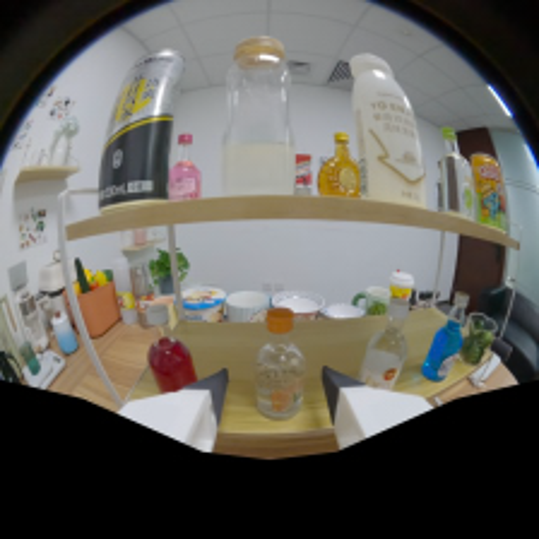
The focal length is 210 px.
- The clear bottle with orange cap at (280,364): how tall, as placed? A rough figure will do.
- 97 mm
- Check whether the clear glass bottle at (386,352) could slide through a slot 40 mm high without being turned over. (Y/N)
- N
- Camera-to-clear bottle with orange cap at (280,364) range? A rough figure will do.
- 133 mm
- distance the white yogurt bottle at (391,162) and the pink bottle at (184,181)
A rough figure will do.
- 198 mm
